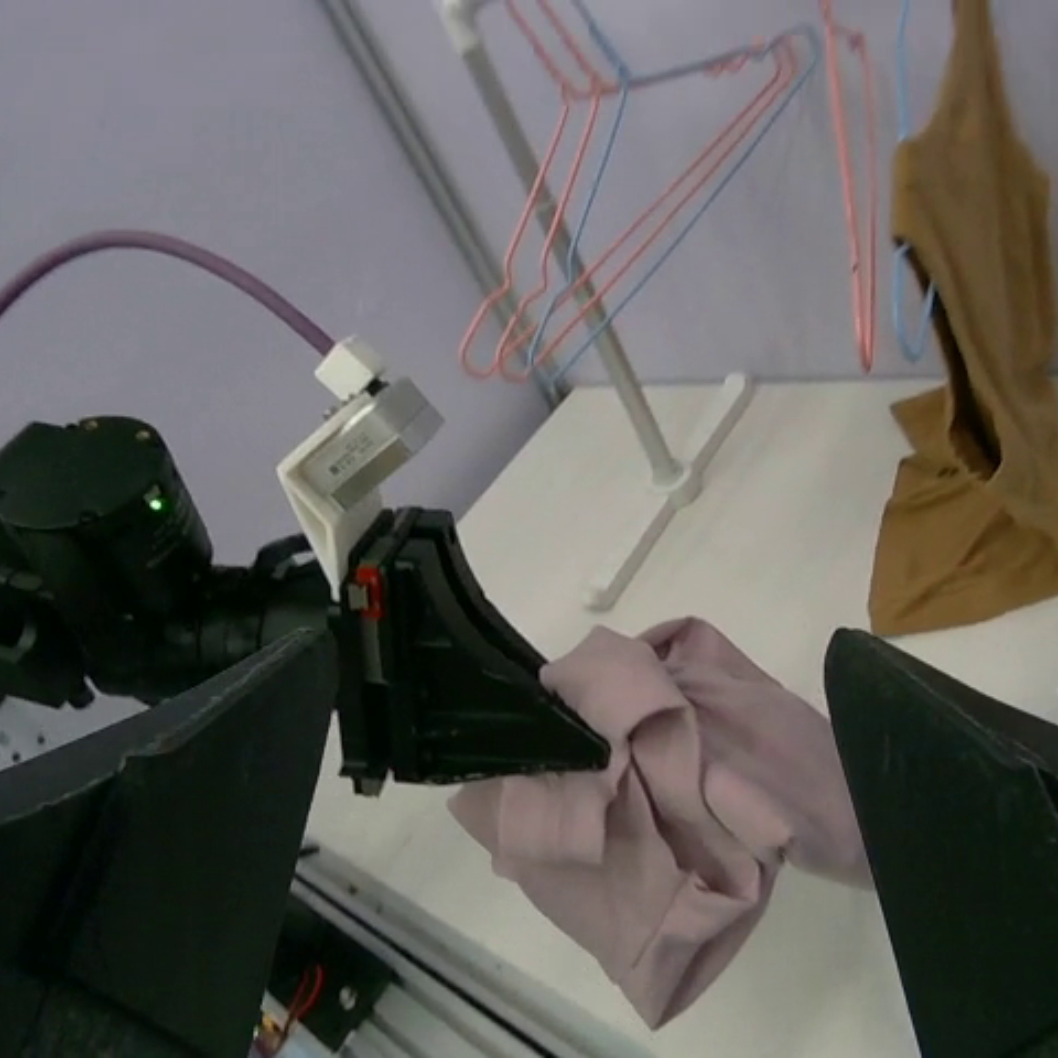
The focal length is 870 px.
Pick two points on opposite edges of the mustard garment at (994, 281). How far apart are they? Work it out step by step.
True span ≈ 38.1 cm
Opposite edges: (976, 621), (1005, 95)
Apparent span = √((1005 − 976)² + (621 − 95)²) = 527 px
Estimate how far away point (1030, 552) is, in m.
0.689
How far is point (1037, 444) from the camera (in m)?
0.718
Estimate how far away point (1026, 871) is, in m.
0.084
